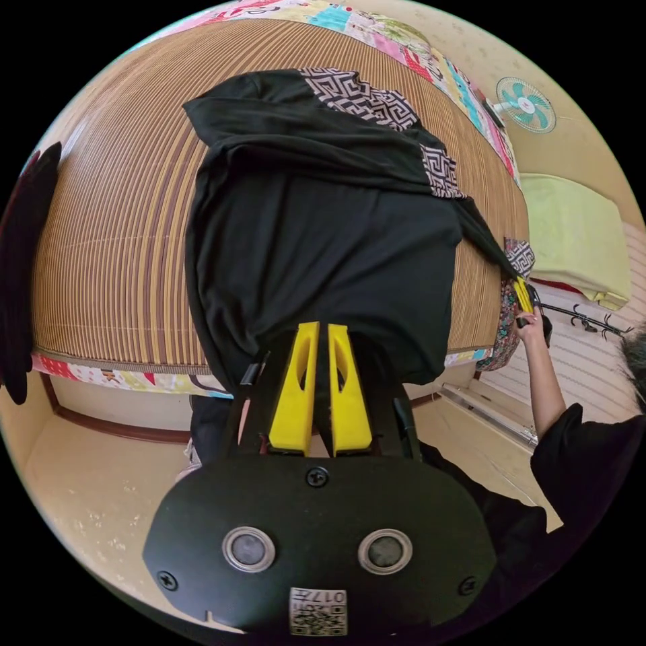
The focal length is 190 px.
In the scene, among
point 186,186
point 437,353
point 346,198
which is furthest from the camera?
point 437,353

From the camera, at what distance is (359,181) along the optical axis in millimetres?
259

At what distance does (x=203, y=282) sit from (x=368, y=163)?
31.8 centimetres

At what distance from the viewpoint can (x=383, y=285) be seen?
310 millimetres

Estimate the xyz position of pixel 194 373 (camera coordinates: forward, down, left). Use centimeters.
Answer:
(23.9, 6.9, 19.9)

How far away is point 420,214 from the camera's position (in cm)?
31.6

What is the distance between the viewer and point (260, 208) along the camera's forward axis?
22.2cm

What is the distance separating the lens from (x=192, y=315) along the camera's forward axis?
215mm

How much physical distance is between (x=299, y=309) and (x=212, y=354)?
0.139 meters

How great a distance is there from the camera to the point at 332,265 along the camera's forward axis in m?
0.272

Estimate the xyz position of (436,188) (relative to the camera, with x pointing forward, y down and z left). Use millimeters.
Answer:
(320, -320, -252)

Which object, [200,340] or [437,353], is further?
[437,353]

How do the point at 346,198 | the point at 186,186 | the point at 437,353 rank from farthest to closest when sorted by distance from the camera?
the point at 437,353
the point at 346,198
the point at 186,186

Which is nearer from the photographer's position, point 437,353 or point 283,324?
point 283,324

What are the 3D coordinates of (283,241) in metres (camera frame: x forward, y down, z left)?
(0.246, -0.122, 0.061)

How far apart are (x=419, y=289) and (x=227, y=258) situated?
0.334m

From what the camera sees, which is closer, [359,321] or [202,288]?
[202,288]

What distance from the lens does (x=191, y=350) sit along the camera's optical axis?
9.11 inches

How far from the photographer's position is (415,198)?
0.311 metres

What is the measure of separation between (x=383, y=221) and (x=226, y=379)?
0.360m

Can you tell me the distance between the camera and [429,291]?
34.8 cm

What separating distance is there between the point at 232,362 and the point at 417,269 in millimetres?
358

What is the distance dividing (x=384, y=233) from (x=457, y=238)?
225mm
